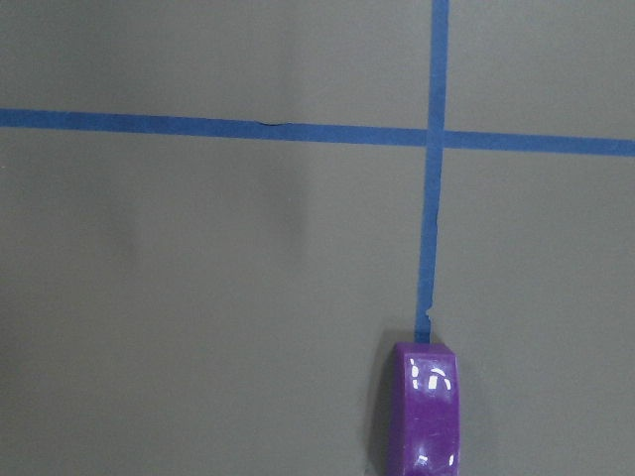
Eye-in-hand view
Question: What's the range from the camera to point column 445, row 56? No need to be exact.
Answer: It's roughly 27 cm from the lens.

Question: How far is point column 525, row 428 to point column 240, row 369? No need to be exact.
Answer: Around 18 cm.

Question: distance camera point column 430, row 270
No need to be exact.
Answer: I'd estimate 28 cm.

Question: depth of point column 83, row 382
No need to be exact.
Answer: Approximately 28 cm.

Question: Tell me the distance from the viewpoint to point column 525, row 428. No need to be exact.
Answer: Point column 525, row 428 sits about 29 cm away.

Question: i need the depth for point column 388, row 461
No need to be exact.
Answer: It's about 29 cm away.

